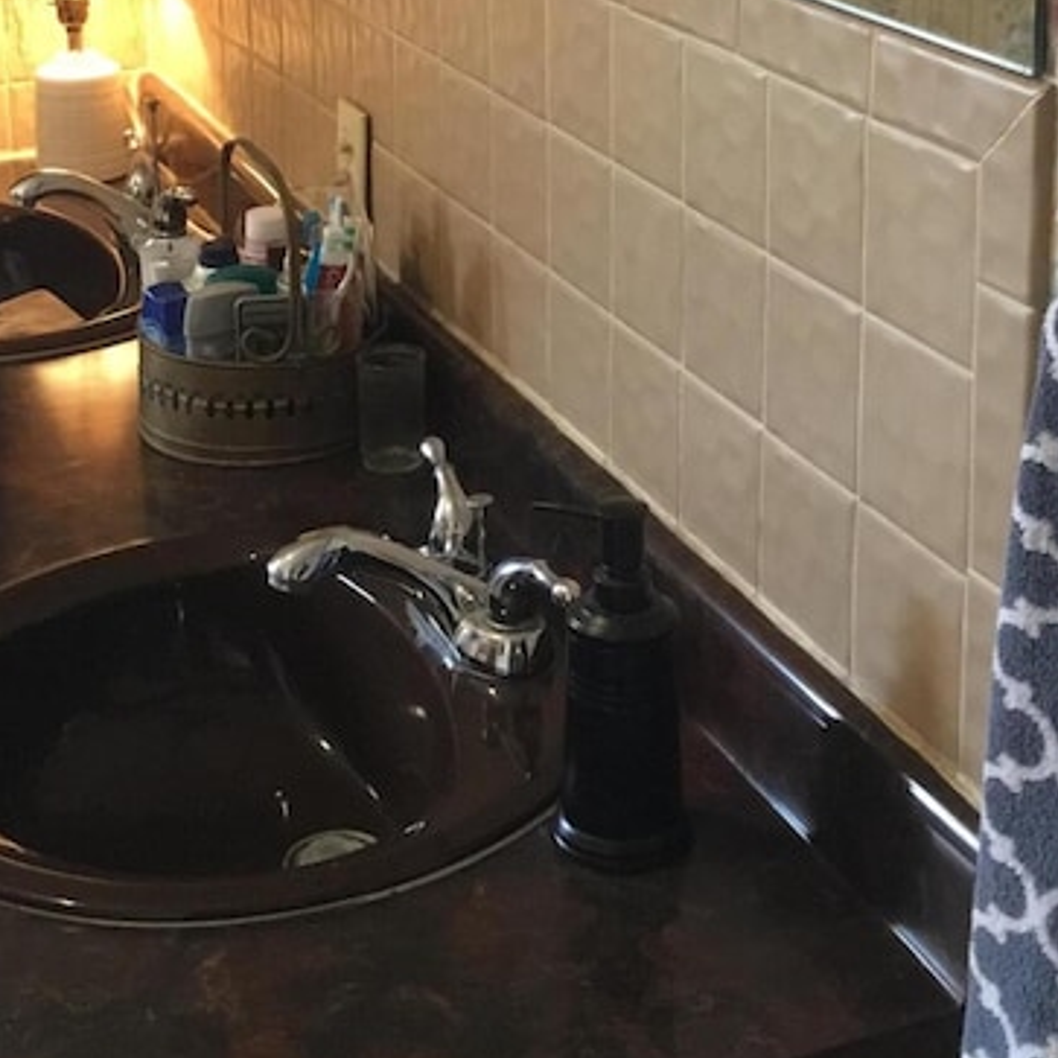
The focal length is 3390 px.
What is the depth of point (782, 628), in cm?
194.9
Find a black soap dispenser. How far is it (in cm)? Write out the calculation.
Pixel: (622, 709)
Edge pixels: (622, 499), (622, 867)
Size in the image = 867 − 499 = 368 px
True size ≈ 20.3 cm
Depth = focal length × true size ÷ size in the image = 3390 × 20.3 ÷ 368 = 187.0 cm
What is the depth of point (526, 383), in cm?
224.3
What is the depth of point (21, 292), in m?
2.923
